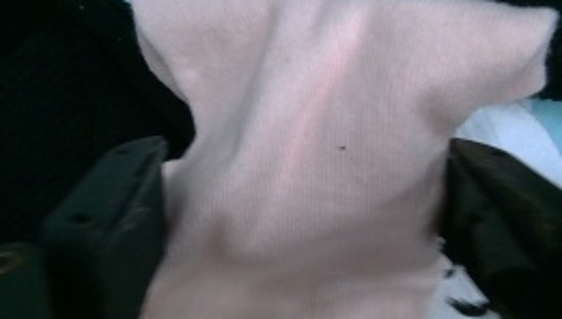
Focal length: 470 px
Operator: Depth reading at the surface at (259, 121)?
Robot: about 8.3 cm
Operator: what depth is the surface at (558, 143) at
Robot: about 16.0 cm
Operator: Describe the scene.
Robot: A close-up shows a pale pink, finely ribbed piece of fabric between two dark gripper fingers. Dark knitted material is on the left, and something white and light blue shows on the right.
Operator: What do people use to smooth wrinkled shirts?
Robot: An iron or a steamer
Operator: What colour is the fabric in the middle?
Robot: The fabric in the middle is pale pink.
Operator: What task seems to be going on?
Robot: Picking up a piece of clothing or fabric
